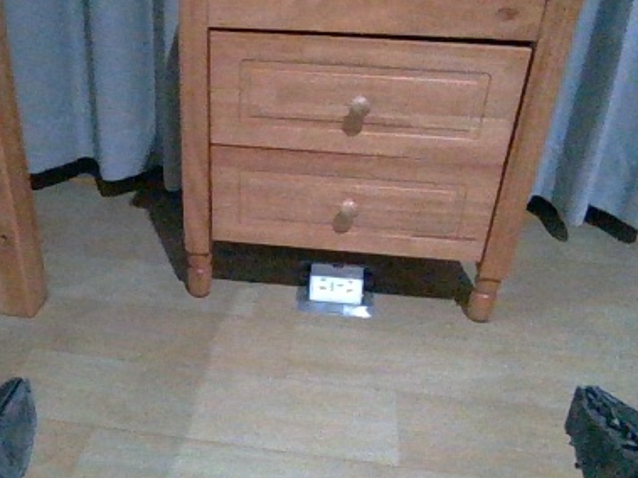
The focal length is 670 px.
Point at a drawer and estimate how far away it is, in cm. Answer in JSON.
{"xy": [438, 101], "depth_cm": 79.3}
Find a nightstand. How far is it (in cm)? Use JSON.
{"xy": [371, 76], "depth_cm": 79.4}
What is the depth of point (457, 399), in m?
0.845
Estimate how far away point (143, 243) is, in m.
1.182
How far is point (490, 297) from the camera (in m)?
0.944
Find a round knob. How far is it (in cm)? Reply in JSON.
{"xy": [349, 207], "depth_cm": 87.6}
